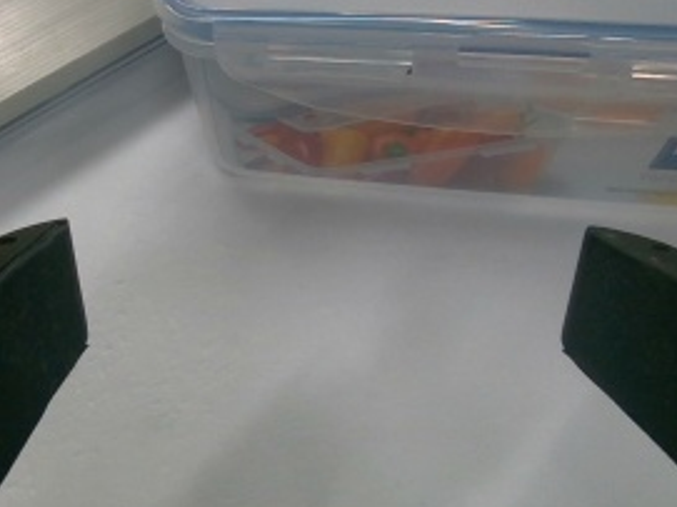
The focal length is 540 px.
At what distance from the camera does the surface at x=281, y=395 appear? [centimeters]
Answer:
15.1
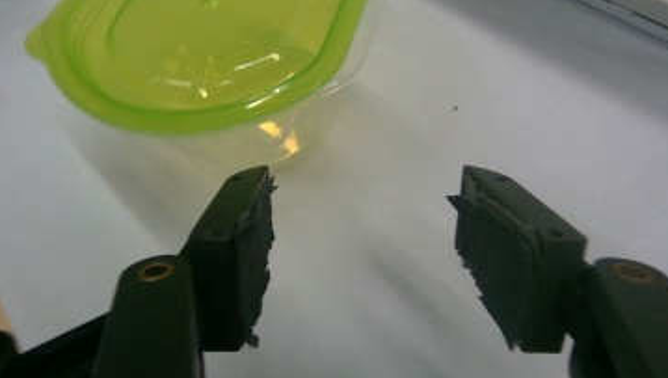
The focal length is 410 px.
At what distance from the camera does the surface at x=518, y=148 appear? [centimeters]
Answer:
16.2
